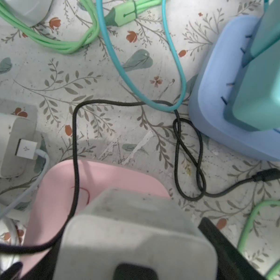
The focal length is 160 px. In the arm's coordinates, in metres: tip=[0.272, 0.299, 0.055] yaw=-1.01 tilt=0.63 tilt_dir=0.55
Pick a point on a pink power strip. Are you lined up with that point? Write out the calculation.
Pink power strip: pixel (57, 194)
Where the gripper would land, going straight down: (143, 206)
Gap right in the picture ≈ -0.058 m
Gap up in the picture ≈ 0.016 m
Picture right, in the arm's axes = (cos(yaw), sin(yaw)) = (cos(-1.01), sin(-1.01)) = (0.532, -0.847)
Picture up, in the arm's axes = (-sin(yaw), cos(yaw)) = (0.847, 0.532)
Move = gap right · picture right + gap up · picture up = -0.058 · (0.532, -0.847) + 0.016 · (0.847, 0.532) = (-0.017, 0.058) m
New position = tip + move = (0.272, 0.299) + (-0.017, 0.058) = (0.255, 0.357) m
Length of the move = √((-0.017)² + 0.058²) = 0.060 m
Lined up (within 0.02 m)? 0.060 ≥ 0.02, so no
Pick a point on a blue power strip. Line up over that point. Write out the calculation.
Blue power strip: pixel (244, 135)
Where the gripper would land, going straight down: (143, 206)
Gap right in the picture ≈ 0.075 m
Gap up in the picture ≈ 0.053 m
Picture right, in the arm's axes = (cos(yaw), sin(yaw)) = (cos(-1.01), sin(-1.01)) = (0.532, -0.847)
Picture up, in the arm's axes = (-sin(yaw), cos(yaw)) = (0.847, 0.532)
Move = gap right · picture right + gap up · picture up = 0.075 · (0.532, -0.847) + 0.053 · (0.847, 0.532) = (0.085, -0.035) m
New position = tip + move = (0.272, 0.299) + (0.085, -0.035) = (0.357, 0.264) m
Length of the move = √(0.085² + (-0.035)²) = 0.092 m
Lined up already (within 0.02 m)? 0.092 ≥ 0.02, so no
